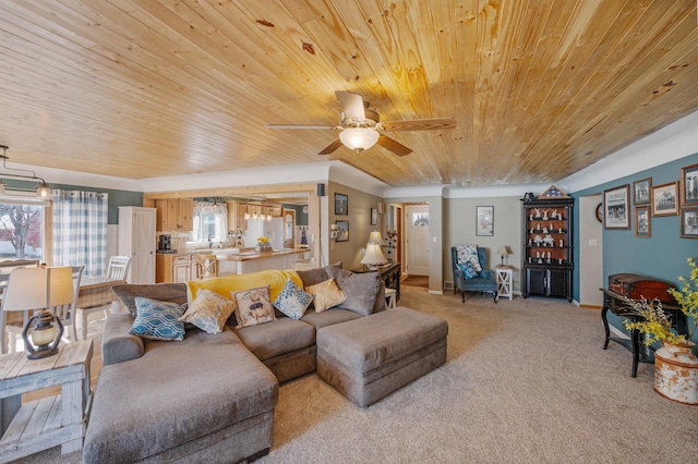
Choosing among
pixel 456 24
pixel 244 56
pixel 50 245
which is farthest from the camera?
pixel 50 245

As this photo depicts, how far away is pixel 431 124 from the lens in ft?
6.62

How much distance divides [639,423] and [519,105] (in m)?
2.50

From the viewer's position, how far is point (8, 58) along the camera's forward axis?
1.75 m

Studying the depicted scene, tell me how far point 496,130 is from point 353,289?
221 centimetres

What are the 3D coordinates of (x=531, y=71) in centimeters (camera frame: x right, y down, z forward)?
(110, -97, 182)

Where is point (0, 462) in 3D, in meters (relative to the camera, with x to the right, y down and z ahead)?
(-1.92, 1.27, 1.66)

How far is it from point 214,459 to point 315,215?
3.47 meters

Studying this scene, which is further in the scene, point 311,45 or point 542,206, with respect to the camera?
point 542,206

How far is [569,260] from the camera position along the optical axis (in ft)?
19.1

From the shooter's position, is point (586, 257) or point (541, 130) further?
point (586, 257)

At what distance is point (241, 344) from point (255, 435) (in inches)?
30.3

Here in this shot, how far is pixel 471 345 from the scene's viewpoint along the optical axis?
362 cm

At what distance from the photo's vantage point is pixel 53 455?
180 cm

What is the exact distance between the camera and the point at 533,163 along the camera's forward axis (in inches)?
172

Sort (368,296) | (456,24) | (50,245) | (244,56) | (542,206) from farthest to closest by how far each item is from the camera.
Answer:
(542,206) > (50,245) > (368,296) > (244,56) > (456,24)

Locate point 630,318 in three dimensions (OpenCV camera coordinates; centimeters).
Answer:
(297, 91, 316)

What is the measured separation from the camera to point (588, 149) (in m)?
3.62

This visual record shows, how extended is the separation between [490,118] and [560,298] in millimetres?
5108

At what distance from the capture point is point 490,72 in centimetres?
183

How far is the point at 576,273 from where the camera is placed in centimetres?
571

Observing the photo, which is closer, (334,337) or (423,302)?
(334,337)

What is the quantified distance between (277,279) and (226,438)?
1800 millimetres
